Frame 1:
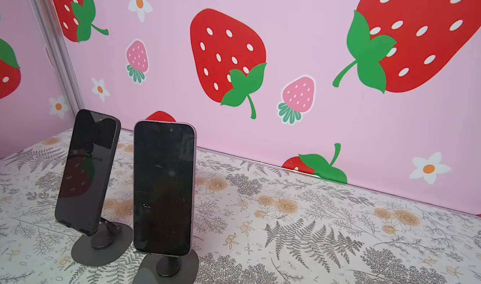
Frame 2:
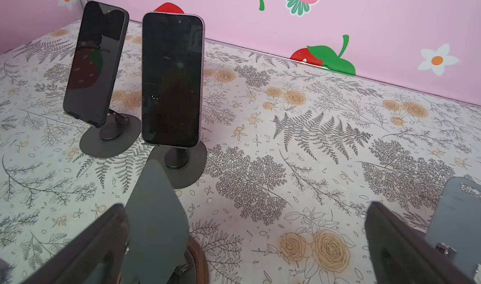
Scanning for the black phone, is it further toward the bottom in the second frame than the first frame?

no

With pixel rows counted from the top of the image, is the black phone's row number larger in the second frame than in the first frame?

no

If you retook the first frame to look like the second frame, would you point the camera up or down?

down

